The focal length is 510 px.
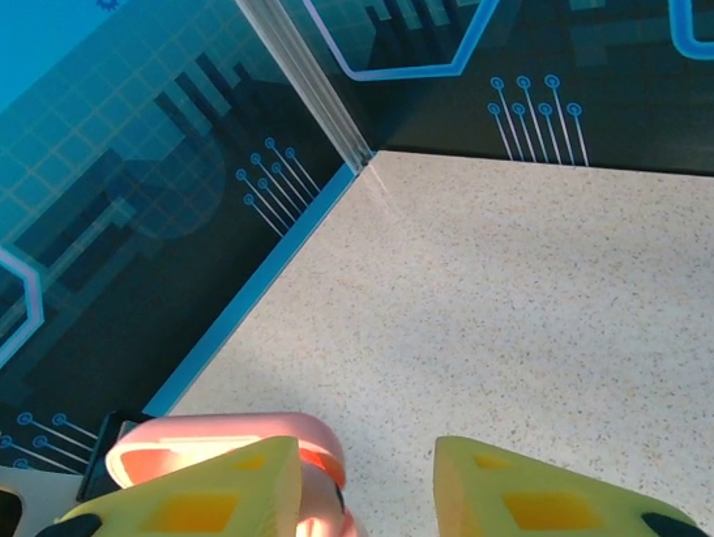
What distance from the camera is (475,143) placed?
75.0 centimetres

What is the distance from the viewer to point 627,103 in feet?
1.798

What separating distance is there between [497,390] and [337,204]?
0.459 meters

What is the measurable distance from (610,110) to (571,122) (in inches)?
2.05

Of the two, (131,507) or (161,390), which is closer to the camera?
(131,507)

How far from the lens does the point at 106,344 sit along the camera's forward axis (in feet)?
2.433

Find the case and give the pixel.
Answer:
[317,527]

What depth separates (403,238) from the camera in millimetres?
733

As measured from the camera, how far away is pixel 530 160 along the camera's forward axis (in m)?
0.705

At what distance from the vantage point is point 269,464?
77 millimetres

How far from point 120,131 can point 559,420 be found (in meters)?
0.646

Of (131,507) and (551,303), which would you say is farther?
(551,303)

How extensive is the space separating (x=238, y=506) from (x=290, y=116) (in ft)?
2.805

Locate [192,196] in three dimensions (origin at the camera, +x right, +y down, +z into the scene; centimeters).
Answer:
(-25.1, -11.0, 78.2)

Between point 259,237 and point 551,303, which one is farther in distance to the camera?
point 259,237

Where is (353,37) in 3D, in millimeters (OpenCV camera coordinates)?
(-6, -333, 735)

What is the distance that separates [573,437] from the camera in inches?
17.82

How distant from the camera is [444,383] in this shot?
553 millimetres
